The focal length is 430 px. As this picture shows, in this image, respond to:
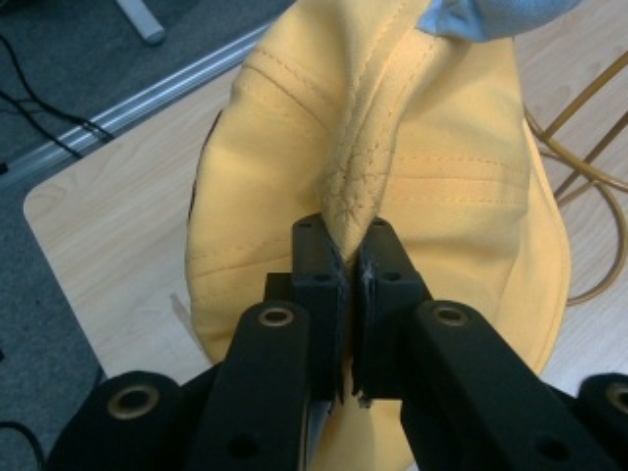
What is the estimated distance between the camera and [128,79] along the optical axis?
125.7 cm

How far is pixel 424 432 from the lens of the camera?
0.231ft

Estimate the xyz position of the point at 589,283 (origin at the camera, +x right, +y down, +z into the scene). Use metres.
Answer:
(0.235, 0.041, 0.370)

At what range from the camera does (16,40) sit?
134.7 cm

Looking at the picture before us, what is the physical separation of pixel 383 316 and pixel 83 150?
129.4 cm

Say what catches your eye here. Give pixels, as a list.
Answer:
- hat (393,148)

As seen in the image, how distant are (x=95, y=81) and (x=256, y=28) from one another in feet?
1.706

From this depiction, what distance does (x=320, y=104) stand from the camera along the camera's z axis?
0.413ft

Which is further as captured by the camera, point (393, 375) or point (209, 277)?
point (209, 277)

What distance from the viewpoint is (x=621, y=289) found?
36.7 cm

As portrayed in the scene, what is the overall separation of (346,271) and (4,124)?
1496mm

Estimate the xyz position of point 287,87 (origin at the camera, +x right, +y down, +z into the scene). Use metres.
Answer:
(-0.008, -0.045, 0.127)

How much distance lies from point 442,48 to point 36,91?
1.503 m

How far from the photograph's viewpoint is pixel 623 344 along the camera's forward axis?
13.76 inches

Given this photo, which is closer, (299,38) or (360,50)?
(360,50)

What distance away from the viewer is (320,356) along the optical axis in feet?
0.273

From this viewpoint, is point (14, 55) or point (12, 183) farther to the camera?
point (14, 55)

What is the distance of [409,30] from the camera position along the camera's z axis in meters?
0.098
